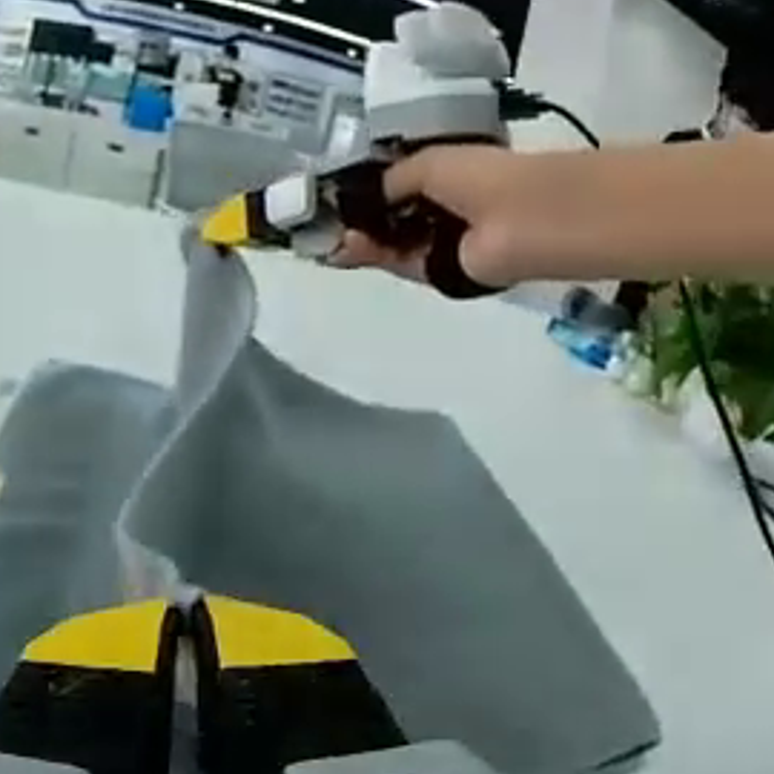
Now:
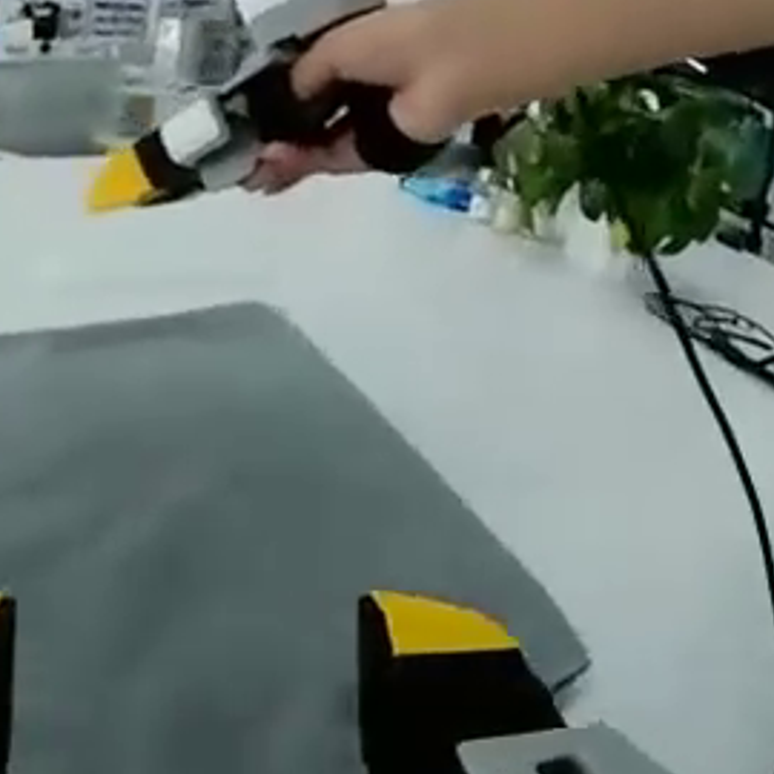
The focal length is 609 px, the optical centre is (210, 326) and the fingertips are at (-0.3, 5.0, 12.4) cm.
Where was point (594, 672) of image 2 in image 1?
[662, 747]
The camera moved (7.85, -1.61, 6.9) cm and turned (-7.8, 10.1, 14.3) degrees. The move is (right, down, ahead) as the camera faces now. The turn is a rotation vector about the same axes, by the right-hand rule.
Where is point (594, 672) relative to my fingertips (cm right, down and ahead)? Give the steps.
In image 1: (662, 747)
Lens distortion: too large to triangulate
Depth by eye ≈ 19.5 cm
Right of the camera ≈ 16.9 cm
Down from the camera ≈ 15.2 cm
Offset = (right, down, depth) − fingertips = (16.9, 15.2, 19.5) − (-0.3, 5.0, 12.4) = (17.2, 10.2, 7.1) cm
Between the fingers? no
